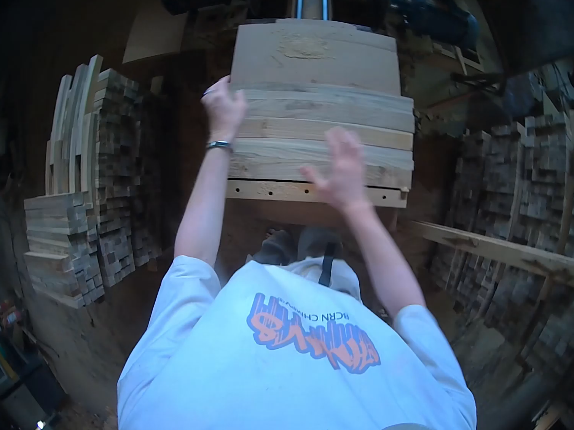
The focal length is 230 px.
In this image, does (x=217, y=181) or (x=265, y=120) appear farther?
(x=265, y=120)

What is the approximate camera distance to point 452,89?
3.815ft

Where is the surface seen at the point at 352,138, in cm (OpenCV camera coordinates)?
(13.1, -15.5, 44.0)

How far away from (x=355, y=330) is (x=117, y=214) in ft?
3.37

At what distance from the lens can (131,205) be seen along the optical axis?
949mm

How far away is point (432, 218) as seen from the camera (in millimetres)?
1212

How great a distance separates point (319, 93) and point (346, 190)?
242 millimetres

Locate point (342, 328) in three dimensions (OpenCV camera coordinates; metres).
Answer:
(0.078, 0.161, 0.299)

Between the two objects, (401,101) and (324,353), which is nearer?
(324,353)

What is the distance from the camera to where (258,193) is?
513mm

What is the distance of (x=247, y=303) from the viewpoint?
293 mm

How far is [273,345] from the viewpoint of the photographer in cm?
23.1

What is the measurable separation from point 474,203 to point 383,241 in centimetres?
93.4

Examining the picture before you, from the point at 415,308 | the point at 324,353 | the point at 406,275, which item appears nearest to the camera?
the point at 324,353

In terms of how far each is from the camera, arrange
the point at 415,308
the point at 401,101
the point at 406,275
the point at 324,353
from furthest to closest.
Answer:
the point at 401,101
the point at 406,275
the point at 415,308
the point at 324,353

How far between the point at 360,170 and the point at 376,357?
12.92 inches

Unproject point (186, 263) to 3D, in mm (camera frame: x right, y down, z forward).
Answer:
(-152, 72, 324)

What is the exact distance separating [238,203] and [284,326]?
1081mm

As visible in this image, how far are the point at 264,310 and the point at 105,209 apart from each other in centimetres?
85.5

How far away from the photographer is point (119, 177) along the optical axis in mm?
830

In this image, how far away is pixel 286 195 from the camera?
20.29 inches

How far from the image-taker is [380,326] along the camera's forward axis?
32.8 cm
